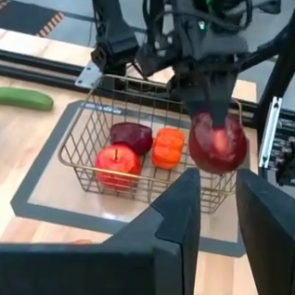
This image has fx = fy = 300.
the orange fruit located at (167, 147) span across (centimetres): 5.5
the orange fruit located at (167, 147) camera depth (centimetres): 55.5
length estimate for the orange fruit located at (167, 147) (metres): 0.079
